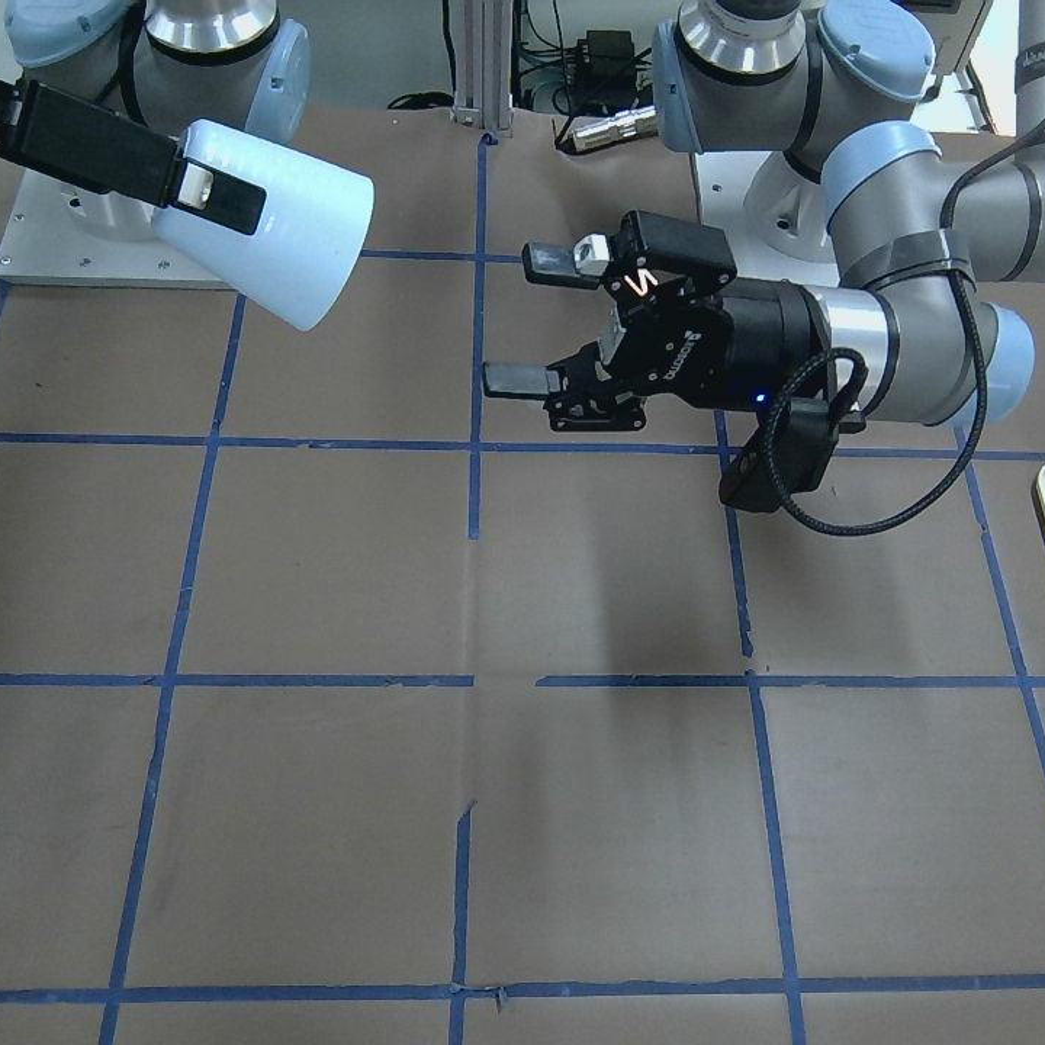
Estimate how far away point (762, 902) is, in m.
0.77
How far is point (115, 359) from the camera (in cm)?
99.8
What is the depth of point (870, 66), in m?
0.92
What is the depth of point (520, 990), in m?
0.74
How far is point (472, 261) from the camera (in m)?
1.09
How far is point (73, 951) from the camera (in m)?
0.74
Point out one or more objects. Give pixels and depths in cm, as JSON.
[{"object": "pale blue plastic cup", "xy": [311, 247], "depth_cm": 47.7}, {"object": "aluminium frame post", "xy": [484, 29], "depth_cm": 109.1}]
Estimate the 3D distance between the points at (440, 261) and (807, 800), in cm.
65.9
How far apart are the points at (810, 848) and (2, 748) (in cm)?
64.7
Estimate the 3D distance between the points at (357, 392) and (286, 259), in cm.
52.1
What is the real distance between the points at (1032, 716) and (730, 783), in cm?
27.3
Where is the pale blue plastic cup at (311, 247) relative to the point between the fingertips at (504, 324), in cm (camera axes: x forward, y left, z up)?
-6.5, 8.8, 2.3
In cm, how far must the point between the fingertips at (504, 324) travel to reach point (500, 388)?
4.5
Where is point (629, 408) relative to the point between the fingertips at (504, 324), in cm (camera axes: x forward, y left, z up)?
7.2, -7.2, -3.6
